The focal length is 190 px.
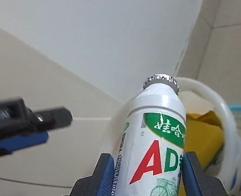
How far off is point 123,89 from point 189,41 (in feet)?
0.930

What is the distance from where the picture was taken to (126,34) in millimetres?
484

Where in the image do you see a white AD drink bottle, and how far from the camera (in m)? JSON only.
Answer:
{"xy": [154, 166], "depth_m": 0.101}

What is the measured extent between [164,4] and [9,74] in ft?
1.539

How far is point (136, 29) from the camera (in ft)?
1.631

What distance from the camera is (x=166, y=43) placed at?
1.816ft

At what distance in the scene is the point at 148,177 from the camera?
0.099 meters

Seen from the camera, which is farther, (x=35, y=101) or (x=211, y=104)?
(x=35, y=101)

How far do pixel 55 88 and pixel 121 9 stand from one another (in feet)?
0.939

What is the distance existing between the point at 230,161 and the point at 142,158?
0.338 ft

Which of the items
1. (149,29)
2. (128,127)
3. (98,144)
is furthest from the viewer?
(149,29)

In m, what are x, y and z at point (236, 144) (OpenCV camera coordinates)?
(0.105, 0.044, 0.162)

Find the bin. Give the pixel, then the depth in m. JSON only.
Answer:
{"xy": [208, 91], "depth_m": 0.194}

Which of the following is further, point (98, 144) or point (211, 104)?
point (98, 144)

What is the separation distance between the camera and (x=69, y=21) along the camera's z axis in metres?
0.405

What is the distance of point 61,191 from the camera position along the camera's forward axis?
0.294 m

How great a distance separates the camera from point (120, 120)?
0.299m

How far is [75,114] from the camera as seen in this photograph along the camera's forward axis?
0.314 meters

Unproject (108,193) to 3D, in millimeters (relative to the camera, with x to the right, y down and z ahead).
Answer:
(-8, 49, 98)
